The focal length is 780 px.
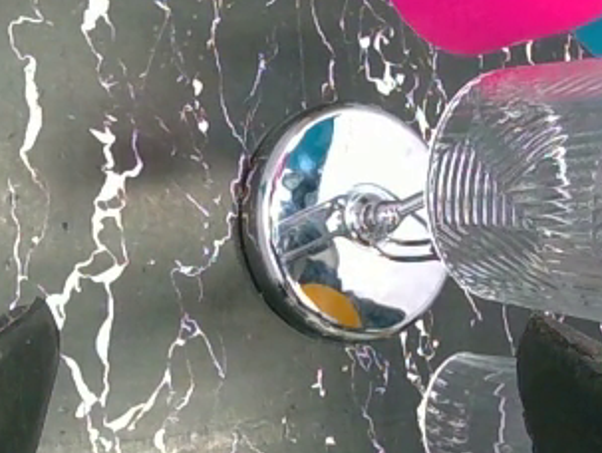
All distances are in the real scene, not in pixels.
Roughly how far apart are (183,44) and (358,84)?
11.9 centimetres

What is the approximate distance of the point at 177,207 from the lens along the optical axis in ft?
1.38

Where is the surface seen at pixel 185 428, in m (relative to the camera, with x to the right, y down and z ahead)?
(-0.061, 0.107, 0.412)

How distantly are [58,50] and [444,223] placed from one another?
259 mm

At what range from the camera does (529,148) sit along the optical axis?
0.613 feet

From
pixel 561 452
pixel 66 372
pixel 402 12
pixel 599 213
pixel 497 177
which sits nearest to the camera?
pixel 561 452

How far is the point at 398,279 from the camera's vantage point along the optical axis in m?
0.47

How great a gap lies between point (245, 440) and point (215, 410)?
0.03m

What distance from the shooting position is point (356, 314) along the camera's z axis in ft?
1.48

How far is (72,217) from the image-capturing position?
391 millimetres

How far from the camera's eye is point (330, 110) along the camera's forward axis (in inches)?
17.96

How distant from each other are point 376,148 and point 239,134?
8.3 centimetres

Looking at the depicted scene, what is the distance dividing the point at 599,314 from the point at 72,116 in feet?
0.94

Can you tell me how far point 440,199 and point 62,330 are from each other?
238 mm

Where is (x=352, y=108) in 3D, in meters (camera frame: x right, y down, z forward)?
(0.031, -0.070, 0.463)

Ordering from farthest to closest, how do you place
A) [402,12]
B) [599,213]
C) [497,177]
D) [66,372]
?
[66,372] > [402,12] > [497,177] > [599,213]

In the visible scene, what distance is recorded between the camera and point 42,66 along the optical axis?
0.39m

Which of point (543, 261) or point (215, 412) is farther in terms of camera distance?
point (215, 412)

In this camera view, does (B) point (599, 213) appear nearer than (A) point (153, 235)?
Yes

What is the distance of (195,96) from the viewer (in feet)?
1.42

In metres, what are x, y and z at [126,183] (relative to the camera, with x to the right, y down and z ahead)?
(-0.092, -0.022, 0.407)

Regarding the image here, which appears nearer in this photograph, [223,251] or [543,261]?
[543,261]

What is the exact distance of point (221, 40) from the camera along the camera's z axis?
1.460 feet
